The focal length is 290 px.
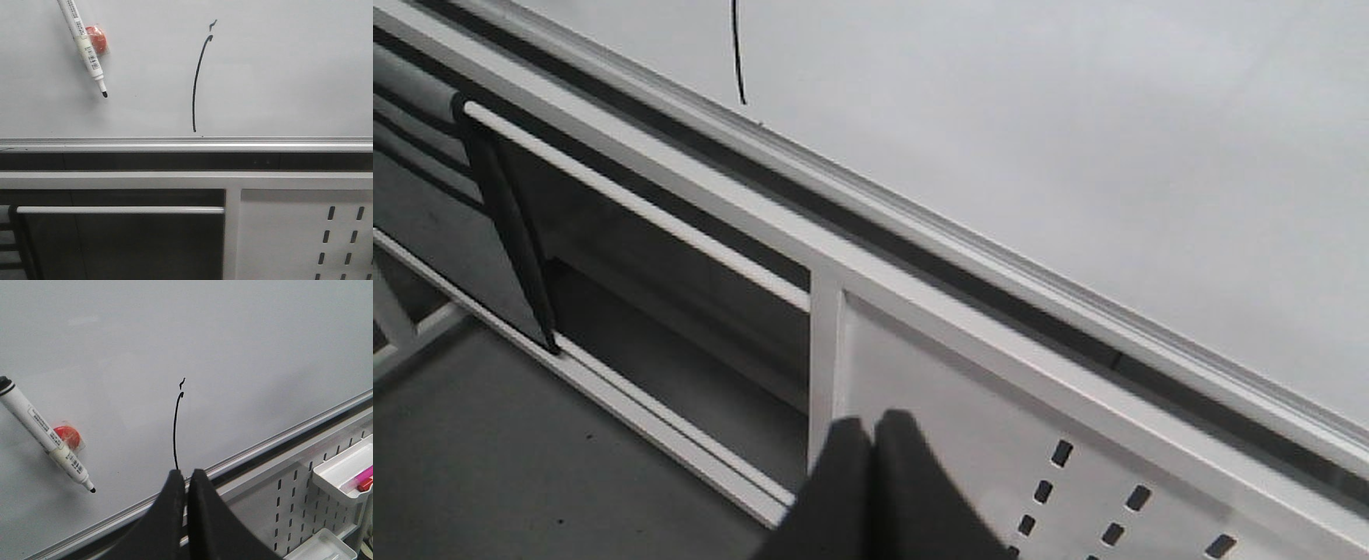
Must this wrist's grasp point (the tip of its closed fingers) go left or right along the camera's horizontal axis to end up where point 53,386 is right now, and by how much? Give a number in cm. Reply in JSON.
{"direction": "left", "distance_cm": 11.4}

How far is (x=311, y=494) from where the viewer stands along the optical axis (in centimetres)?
57.9

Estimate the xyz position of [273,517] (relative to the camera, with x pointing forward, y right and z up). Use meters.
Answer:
(0.536, 0.160, -0.202)

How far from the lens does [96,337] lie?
250mm

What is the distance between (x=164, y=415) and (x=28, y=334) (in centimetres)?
14.9

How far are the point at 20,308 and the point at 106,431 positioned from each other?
129 mm

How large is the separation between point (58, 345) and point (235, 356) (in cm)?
19.0

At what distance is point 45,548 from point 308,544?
56.3 cm

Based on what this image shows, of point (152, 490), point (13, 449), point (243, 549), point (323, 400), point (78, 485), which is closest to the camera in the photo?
point (243, 549)

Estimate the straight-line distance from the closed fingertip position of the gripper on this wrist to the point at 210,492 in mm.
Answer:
27

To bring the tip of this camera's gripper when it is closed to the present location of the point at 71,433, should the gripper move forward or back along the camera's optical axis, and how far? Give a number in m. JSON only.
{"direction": "forward", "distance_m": 0.142}

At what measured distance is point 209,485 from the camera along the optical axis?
0.096 m

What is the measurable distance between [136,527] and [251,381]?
0.314 meters

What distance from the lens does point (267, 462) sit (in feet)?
1.497

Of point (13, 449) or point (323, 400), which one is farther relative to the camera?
point (323, 400)

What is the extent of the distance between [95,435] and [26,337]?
4.17 inches

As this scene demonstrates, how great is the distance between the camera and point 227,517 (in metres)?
0.079

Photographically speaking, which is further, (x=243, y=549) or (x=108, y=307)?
(x=108, y=307)

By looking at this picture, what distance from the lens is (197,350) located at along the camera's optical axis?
30.8cm

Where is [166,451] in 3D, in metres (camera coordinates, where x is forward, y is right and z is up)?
(0.336, -0.024, -0.051)

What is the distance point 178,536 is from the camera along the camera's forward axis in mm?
70

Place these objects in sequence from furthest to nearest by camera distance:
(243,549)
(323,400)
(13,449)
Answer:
(323,400) > (13,449) > (243,549)

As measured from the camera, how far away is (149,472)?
0.334m

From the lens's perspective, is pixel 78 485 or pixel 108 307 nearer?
pixel 108 307

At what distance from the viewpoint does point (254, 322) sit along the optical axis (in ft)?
1.094

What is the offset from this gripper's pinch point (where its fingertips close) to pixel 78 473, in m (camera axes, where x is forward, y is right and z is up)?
(0.145, -0.098, -0.025)

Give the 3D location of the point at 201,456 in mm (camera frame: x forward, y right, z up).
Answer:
(369, 18, -62)
